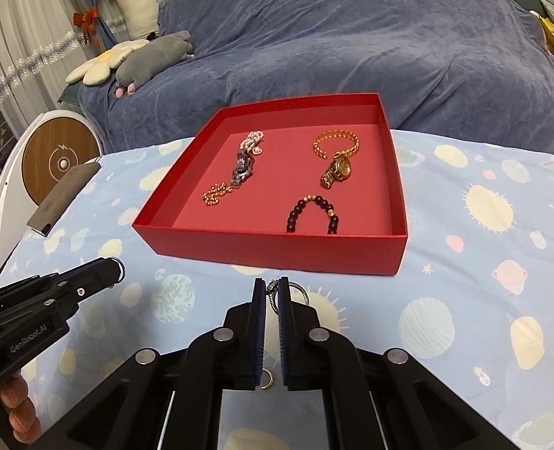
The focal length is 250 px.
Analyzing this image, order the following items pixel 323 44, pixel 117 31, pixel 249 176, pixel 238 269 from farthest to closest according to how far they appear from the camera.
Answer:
pixel 117 31, pixel 323 44, pixel 249 176, pixel 238 269

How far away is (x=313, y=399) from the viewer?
0.456ft

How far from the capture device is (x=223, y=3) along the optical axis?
3.102ft

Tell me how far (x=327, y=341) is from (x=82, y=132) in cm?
132.4

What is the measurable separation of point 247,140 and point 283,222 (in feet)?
0.487

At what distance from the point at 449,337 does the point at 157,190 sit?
30.4 centimetres

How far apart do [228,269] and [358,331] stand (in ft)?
0.406

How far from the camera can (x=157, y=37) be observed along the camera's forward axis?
1.207 m

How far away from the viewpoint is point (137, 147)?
3.255 feet

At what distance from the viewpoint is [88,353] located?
7.20 inches

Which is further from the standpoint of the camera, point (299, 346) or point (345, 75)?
point (345, 75)

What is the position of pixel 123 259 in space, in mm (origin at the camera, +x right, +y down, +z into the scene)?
(-182, 42, 260)

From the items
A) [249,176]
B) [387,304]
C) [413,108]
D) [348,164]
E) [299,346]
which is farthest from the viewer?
[413,108]

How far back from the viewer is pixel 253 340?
0.247ft

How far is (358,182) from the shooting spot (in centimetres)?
25.5

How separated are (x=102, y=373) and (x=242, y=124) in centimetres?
38.0

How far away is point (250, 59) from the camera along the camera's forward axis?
2.469 ft

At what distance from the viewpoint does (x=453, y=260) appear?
176mm

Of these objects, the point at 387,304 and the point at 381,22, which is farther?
the point at 381,22

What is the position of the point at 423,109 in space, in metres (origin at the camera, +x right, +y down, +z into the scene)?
(0.420, -0.325, 0.584)

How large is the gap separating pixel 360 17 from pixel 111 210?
3.528ft

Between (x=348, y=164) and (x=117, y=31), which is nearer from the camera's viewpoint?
(x=348, y=164)

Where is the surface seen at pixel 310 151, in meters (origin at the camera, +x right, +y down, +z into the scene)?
(0.043, -0.092, 0.310)
